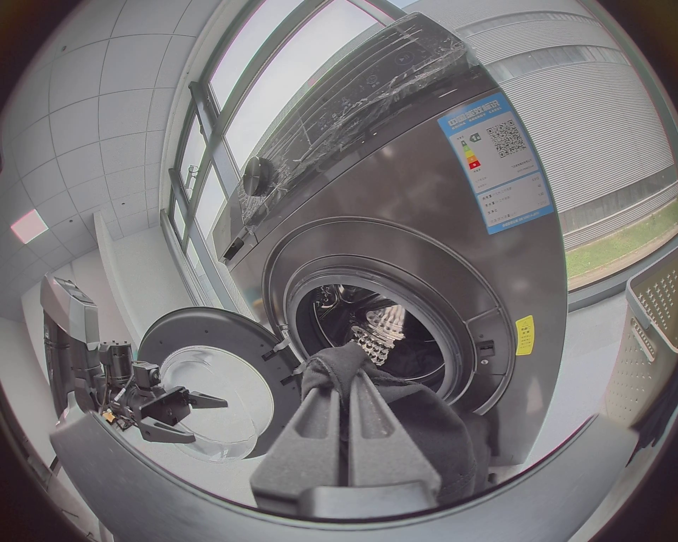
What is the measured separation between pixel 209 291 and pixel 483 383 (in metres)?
3.798

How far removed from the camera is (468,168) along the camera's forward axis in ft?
0.398

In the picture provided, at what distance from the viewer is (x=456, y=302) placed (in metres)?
0.178

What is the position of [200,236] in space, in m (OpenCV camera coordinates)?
(-1.967, -0.480, 2.199)

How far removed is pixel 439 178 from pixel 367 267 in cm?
12.7

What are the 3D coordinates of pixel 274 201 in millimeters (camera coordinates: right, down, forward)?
(-91, -98, 242)

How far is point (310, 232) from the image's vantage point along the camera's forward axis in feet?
0.786

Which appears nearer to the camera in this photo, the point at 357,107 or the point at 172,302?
the point at 357,107

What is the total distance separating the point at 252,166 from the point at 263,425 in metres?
0.561

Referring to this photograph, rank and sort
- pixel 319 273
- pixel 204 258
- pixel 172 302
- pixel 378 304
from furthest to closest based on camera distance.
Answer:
1. pixel 172 302
2. pixel 204 258
3. pixel 378 304
4. pixel 319 273

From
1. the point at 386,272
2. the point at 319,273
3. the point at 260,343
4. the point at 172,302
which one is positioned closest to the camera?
the point at 386,272

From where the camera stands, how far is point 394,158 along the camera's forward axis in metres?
0.150

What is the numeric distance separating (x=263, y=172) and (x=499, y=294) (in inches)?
12.54

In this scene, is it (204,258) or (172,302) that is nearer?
(204,258)

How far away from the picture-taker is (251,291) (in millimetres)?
399

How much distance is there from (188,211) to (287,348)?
290.0 centimetres

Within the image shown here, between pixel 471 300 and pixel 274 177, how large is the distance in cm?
28.2

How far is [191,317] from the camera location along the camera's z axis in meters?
0.326

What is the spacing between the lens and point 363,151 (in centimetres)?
15.9

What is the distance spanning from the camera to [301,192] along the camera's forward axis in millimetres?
216

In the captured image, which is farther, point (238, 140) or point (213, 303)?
point (213, 303)

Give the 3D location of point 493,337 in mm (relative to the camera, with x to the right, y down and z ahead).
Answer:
(175, 75, 163)

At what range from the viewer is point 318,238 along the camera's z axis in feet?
0.785
